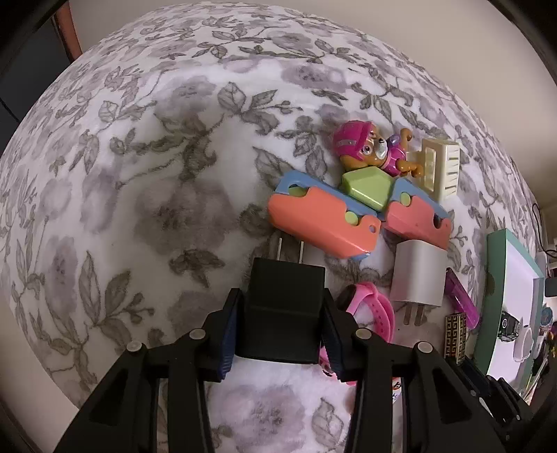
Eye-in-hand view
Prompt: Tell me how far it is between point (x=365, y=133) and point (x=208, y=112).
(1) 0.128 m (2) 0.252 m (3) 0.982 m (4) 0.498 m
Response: (1)

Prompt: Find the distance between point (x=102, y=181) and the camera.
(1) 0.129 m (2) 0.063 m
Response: (1)

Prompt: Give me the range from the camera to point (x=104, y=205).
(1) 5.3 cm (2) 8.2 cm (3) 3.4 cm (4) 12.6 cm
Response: (4)

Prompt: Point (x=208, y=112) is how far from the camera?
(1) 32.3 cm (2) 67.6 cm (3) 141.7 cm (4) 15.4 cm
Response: (4)

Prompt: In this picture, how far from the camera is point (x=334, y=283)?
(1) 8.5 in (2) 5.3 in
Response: (2)

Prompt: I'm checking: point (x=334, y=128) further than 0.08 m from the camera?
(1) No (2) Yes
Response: (2)

